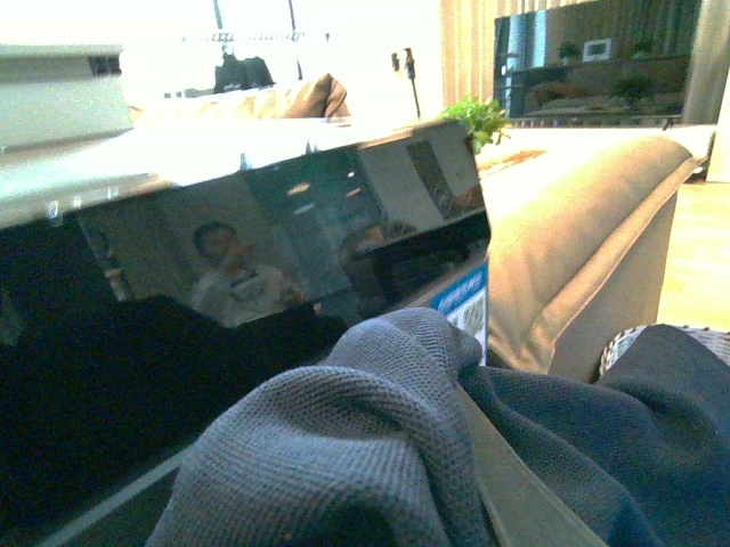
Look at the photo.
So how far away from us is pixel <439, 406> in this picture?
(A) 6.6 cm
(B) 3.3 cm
A
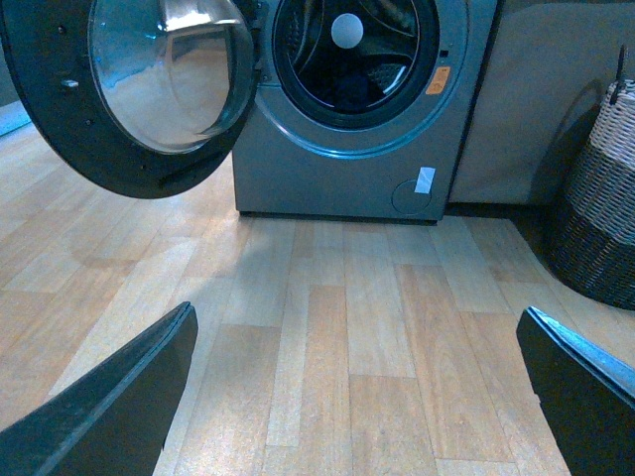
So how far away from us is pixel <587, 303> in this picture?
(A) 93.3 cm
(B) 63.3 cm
A
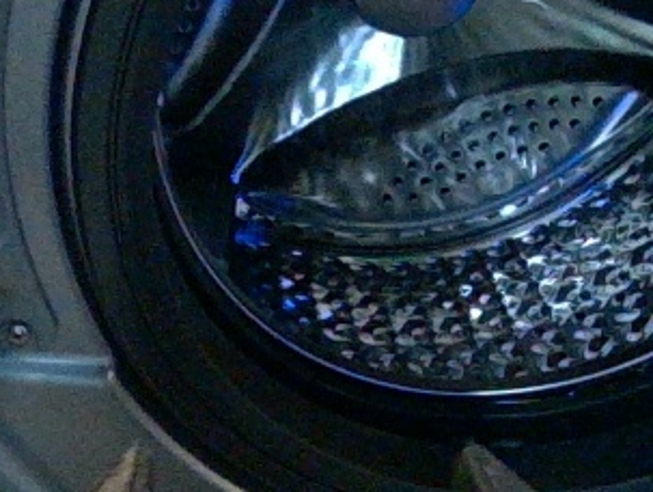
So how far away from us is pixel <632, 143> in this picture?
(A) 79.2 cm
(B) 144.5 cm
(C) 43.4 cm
A
